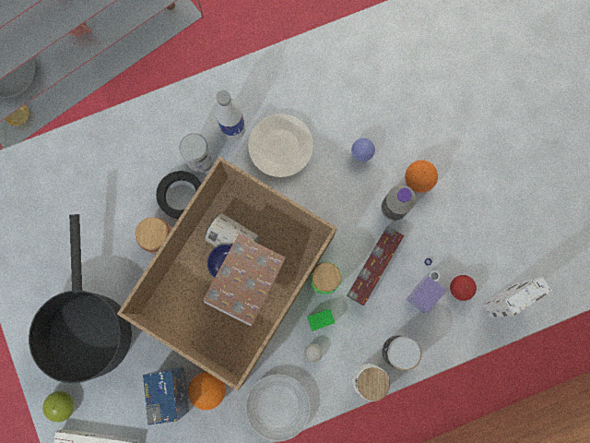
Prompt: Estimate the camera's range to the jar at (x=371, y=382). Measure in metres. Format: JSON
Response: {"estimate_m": 1.46}

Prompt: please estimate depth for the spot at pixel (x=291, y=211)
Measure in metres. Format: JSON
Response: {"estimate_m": 1.57}

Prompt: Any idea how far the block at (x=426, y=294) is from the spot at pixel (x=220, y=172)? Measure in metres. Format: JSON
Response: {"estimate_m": 0.54}

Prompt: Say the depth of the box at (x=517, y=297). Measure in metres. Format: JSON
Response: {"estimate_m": 1.42}

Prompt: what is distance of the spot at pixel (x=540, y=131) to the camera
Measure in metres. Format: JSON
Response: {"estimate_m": 1.66}

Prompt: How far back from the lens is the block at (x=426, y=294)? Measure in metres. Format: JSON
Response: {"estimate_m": 1.53}

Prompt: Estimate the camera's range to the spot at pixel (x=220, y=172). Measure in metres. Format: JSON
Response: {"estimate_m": 1.54}

